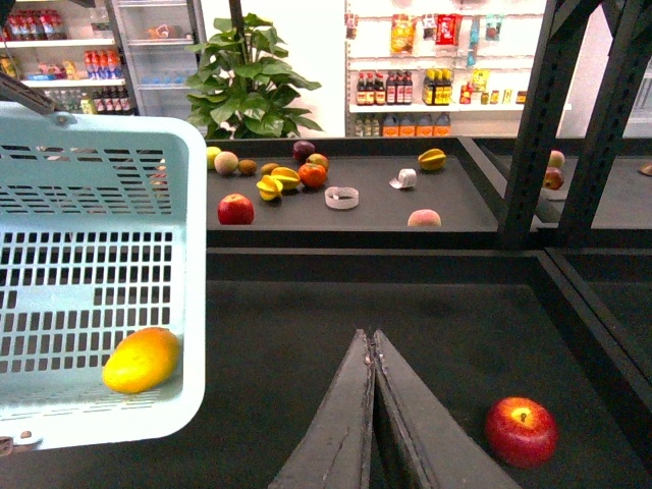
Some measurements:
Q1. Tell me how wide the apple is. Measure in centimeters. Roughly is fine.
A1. 8 centimetres

